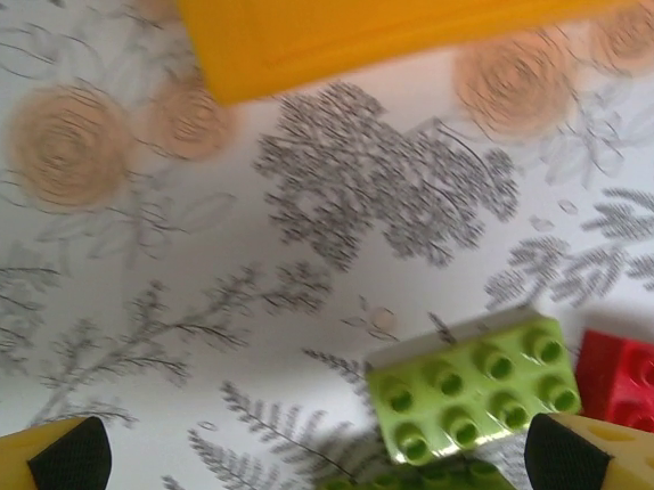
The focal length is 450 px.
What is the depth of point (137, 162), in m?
0.143
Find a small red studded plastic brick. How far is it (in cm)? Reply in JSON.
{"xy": [621, 373], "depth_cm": 13.1}
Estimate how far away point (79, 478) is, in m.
0.083
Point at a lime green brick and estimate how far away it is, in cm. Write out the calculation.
Position in the image: (455, 399)
Edges: (380, 423), (569, 361)
Size in pixels = sqrt((569 - 380)**2 + (423 - 361)**2) = 199 px
True size ~ 6.3 cm
Depth = focal length * true size / size in pixels = 450 * 6.3 / 199 = 14.2 cm
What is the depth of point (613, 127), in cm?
14.6
